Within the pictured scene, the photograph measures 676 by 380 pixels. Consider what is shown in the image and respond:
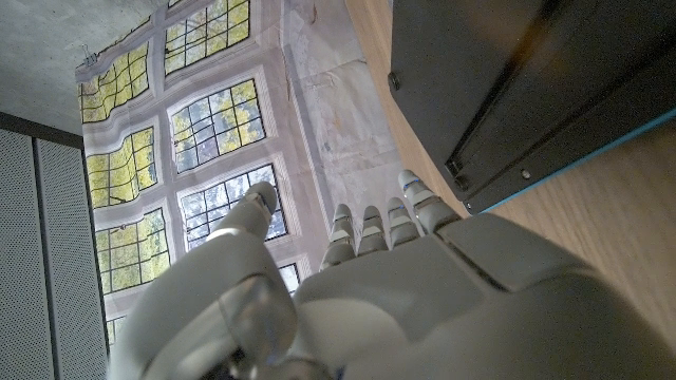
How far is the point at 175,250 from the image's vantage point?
607mm

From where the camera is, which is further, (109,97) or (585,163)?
(109,97)

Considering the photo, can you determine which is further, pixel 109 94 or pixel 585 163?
pixel 109 94

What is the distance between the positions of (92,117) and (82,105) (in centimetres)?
6.4

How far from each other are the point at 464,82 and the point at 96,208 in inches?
37.20

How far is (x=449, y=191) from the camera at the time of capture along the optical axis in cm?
32.1

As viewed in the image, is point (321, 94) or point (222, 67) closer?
point (321, 94)

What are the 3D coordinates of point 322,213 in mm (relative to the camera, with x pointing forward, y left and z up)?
(542, 23, -37)

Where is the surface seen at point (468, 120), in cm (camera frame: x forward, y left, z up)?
(15.1, -8.7, 4.5)

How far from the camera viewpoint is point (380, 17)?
1.235 ft

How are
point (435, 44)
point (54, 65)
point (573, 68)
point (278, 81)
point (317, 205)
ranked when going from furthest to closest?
point (54, 65), point (278, 81), point (317, 205), point (435, 44), point (573, 68)

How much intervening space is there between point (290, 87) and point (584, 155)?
1.955ft

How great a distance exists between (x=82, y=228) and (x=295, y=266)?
1400 mm

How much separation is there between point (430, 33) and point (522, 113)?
0.074 meters

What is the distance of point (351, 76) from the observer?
587 mm

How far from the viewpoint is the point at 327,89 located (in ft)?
1.933

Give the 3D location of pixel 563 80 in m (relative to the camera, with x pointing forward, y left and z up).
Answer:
(0.090, -0.088, 0.041)

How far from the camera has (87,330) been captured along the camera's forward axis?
111.0cm

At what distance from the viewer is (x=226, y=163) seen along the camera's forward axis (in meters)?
0.600

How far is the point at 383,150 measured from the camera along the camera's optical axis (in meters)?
0.551

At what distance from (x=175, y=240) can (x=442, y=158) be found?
65.7 cm

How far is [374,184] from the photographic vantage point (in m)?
0.541

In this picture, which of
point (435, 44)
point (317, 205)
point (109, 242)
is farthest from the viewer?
point (109, 242)
